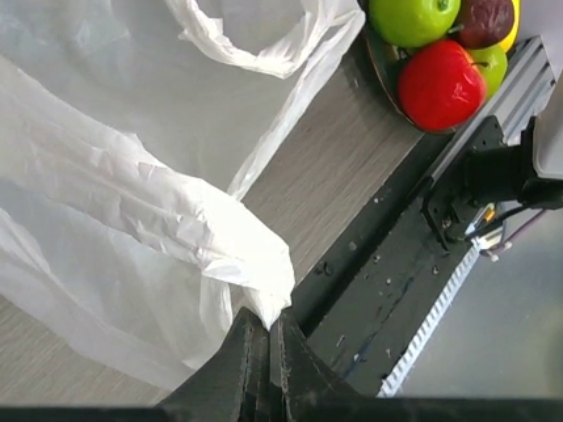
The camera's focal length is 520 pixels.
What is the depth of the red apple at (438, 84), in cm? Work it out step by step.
Real size: about 7.7 cm
Endpoints: (412, 58), (470, 117)
Size in the image = sqrt((470 - 412)^2 + (117 - 58)^2) = 83 px
Depth = focal length * real size / size in the image = 520 * 7.7 / 83 = 48.2 cm
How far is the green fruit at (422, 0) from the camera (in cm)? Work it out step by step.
Real size: about 7.9 cm
Endpoints: (369, 0), (459, 0)
Size in the image = 459 - 369 = 90 px
Depth = focal length * real size / size in the image = 520 * 7.9 / 90 = 45.6 cm
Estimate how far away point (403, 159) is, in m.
0.55
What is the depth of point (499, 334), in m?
0.66
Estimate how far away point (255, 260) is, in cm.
14.4
